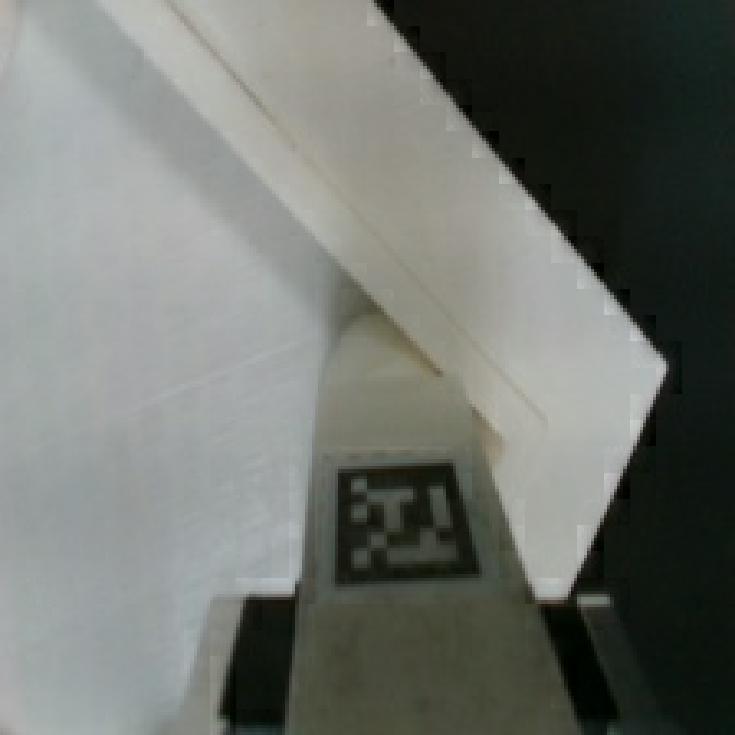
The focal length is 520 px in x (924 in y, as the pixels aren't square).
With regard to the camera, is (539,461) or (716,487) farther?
(716,487)

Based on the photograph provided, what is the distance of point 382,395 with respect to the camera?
9.6 cm

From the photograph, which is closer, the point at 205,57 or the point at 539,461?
the point at 205,57

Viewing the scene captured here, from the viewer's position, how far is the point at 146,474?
0.463ft

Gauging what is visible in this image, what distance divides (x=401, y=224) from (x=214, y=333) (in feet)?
0.185

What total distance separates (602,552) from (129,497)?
0.136 meters

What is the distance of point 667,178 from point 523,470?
6.1 cm

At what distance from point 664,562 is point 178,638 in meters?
0.146

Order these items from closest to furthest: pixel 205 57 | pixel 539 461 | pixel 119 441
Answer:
pixel 205 57 → pixel 539 461 → pixel 119 441

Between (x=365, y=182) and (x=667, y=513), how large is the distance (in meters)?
0.113

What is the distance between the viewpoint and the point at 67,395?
0.445 ft

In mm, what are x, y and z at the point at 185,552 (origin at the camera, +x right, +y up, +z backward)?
(-53, -30, -146)

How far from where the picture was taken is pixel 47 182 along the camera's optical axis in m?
0.125

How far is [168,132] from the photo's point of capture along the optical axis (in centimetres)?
12.5

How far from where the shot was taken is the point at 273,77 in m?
0.099

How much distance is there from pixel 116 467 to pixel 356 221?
8.1 cm

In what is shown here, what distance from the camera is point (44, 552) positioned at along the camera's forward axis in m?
0.144

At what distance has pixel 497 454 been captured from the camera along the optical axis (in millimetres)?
118

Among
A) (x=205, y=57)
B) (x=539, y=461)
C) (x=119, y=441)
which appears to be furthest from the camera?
(x=119, y=441)

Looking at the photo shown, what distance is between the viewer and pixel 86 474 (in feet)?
0.460

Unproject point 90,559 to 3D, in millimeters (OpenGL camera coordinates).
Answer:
(-79, -31, -145)

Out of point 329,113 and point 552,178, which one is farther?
point 552,178

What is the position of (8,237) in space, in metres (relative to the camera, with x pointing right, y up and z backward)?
(-0.089, 0.017, -0.127)
